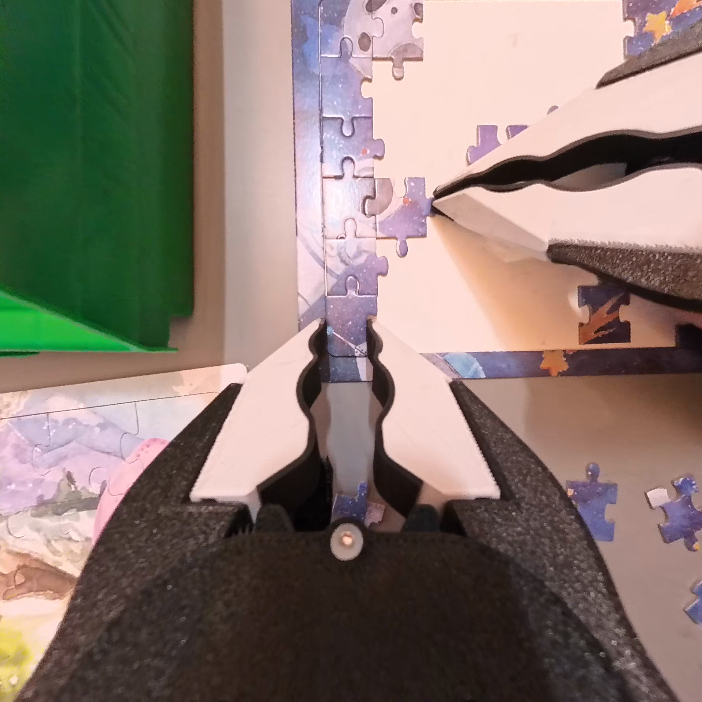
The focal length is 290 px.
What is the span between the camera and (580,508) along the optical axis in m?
0.161

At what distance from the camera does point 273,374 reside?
98mm

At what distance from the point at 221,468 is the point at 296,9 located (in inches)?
8.89

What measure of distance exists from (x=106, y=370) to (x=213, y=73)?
16.7 centimetres

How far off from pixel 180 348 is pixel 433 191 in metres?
0.160

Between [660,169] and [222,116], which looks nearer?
[660,169]

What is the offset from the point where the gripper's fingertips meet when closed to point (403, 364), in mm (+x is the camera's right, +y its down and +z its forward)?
(18, 19, -50)

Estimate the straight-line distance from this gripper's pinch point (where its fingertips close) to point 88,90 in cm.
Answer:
11.7

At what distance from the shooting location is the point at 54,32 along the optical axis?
7.1 cm

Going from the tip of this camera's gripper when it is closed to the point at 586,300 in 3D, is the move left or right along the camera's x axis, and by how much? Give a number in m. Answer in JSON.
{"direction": "right", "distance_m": 0.128}

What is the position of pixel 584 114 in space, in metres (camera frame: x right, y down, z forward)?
(0.084, -0.085, 0.106)

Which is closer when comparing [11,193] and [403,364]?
[11,193]

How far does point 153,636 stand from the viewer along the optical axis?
1.63 inches

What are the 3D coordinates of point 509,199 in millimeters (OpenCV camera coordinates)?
(64, -61, 119)

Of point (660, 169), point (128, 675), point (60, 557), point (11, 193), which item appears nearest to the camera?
point (128, 675)

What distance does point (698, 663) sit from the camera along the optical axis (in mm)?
163

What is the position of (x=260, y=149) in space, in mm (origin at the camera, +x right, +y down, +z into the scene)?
(-48, -107, 157)

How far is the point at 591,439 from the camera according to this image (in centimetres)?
16.2

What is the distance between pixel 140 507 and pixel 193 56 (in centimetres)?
21.4

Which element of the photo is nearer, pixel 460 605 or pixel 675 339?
pixel 460 605

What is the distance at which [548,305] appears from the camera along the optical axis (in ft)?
0.526

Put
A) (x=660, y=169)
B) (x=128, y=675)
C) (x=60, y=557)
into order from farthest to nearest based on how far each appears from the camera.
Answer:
(x=60, y=557) > (x=660, y=169) > (x=128, y=675)

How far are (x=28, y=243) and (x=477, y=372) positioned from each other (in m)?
0.173

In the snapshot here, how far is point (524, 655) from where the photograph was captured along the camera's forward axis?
0.040 metres

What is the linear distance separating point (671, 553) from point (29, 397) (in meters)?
0.357

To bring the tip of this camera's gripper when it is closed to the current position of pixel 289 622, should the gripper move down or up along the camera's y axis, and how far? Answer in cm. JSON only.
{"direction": "down", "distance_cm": 5.4}

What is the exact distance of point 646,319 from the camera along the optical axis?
16.1 centimetres
